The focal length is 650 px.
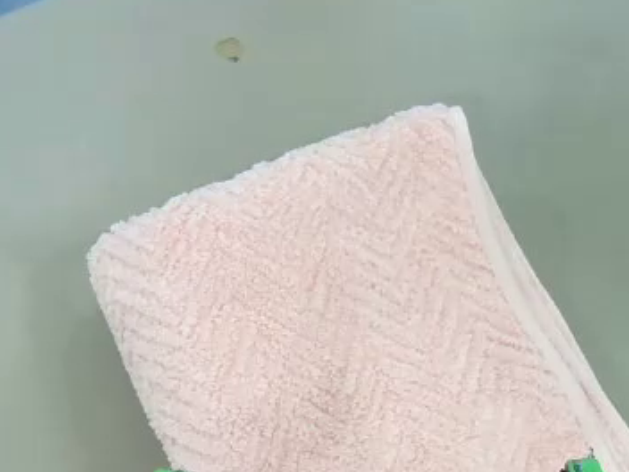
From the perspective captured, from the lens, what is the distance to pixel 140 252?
277 millimetres

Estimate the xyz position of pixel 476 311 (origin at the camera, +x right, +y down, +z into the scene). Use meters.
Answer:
(0.073, 0.034, 0.284)

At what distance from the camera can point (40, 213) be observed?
0.338m

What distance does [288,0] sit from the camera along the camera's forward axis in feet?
1.384

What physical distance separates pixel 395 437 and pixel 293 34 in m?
0.267

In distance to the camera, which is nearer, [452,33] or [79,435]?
[79,435]

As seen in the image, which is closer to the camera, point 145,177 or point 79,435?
point 79,435

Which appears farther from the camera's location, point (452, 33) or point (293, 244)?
point (452, 33)

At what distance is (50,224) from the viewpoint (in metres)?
0.337

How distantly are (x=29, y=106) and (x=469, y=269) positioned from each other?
272 millimetres

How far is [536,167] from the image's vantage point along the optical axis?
397mm

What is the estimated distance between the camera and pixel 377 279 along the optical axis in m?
0.284

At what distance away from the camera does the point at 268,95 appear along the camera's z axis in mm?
388

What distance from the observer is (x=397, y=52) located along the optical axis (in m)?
0.416

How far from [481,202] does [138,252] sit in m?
0.160

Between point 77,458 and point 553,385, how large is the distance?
0.230m

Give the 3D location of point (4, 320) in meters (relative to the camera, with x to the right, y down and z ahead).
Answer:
(-0.163, 0.041, 0.312)

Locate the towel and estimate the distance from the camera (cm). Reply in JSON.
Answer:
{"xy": [367, 419], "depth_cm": 26.1}
